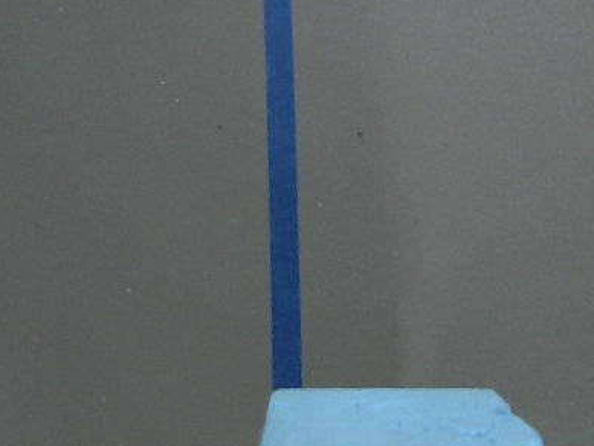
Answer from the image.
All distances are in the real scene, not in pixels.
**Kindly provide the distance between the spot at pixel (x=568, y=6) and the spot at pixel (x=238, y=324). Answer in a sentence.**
They're about 160 millimeters apart.

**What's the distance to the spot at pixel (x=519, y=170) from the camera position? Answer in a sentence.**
It's 240 millimeters away.

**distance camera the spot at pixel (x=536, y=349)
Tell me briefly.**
Approximately 236 millimeters.

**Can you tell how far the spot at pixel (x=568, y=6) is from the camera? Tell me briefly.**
Roughly 244 millimeters from the viewpoint.

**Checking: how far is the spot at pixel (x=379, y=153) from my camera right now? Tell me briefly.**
Depth: 243 millimeters.

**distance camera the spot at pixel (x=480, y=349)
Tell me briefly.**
Approximately 236 millimeters.

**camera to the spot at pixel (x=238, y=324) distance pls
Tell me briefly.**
Somewhere near 240 millimeters.

